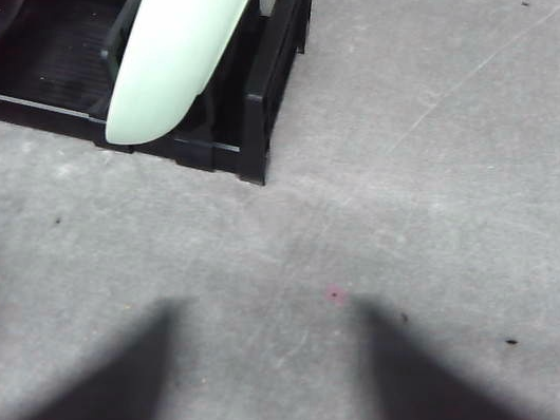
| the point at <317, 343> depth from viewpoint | 0.240 metres. |
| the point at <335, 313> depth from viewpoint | 0.247 metres. |
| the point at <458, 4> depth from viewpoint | 0.345 metres. |
